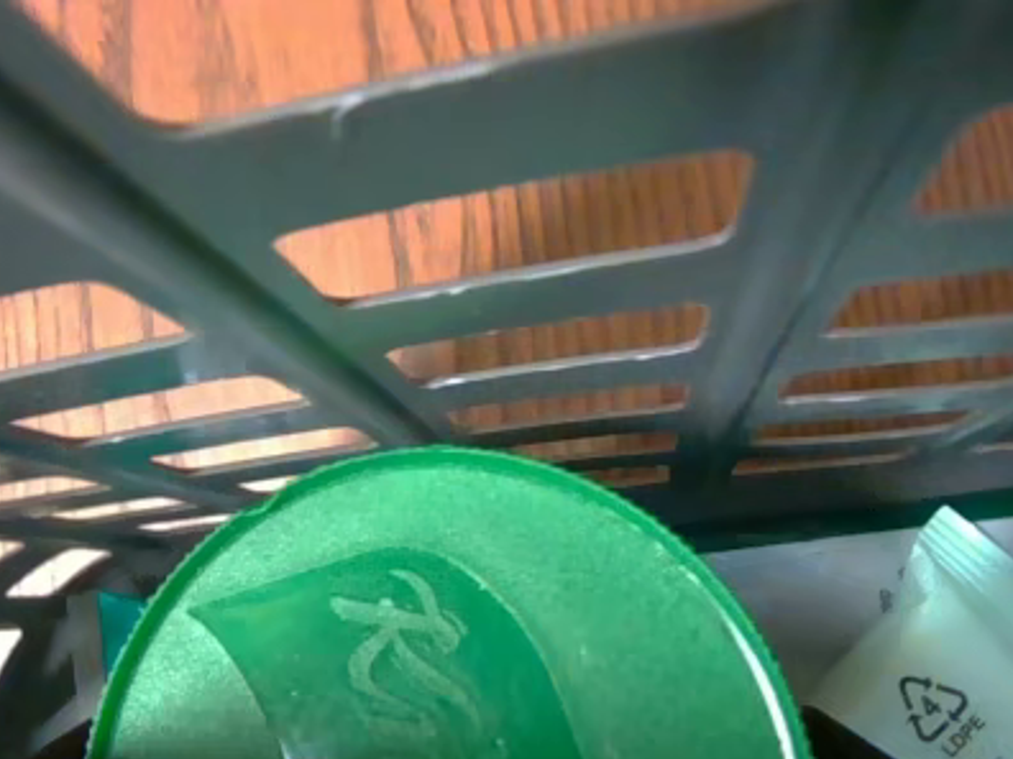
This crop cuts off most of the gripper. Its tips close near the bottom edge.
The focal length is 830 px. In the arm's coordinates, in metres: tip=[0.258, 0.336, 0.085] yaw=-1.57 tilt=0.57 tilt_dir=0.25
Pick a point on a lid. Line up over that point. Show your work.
Lid: pixel (446, 719)
Going straight down, the gripper lands at: (448, 754)
Error right in the image ≈ 0.003 m
Error up in the image ≈ 0.008 m
Image right, in the arm's axes = (cos(yaw), sin(yaw)) = (cos(-1.57), sin(-1.57)) = (0.001, -1.000)
Image up, in the arm's axes = (-sin(yaw), cos(yaw)) = (1.000, 0.001)
Move = error right · image right + error up · image up = 0.003 · (0.001, -1.000) + 0.008 · (1.000, 0.001) = (0.008, -0.003) m
Goal = tip + move = (0.258, 0.336) + (0.008, -0.003) = (0.266, 0.333) m
Length of the move = √(0.008² + (-0.003)²) = 0.009 m
Lined up before moving (within 0.02 m)? 0.009 < 0.02, so yes
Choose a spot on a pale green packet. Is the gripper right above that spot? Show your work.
Pale green packet: pixel (981, 686)
Going straight down, the gripper lands at: (448, 754)
Error right in the image ≈ 0.074 m
Error up in the image ≈ 0.003 m
Image right, in the arm's axes = (cos(yaw), sin(yaw)) = (cos(-1.57), sin(-1.57)) = (0.001, -1.000)
Image up, in the arm's axes = (-sin(yaw), cos(yaw)) = (1.000, 0.001)
Move = error right · image right + error up · image up = 0.074 · (0.001, -1.000) + 0.003 · (1.000, 0.001) = (0.003, -0.074) m
Goal = tip + move = (0.258, 0.336) + (0.003, -0.074) = (0.261, 0.262) m
Length of the move = √(0.003² + (-0.074)²) = 0.074 m
Lined up (within 0.02 m)? 0.074 ≥ 0.02, so no
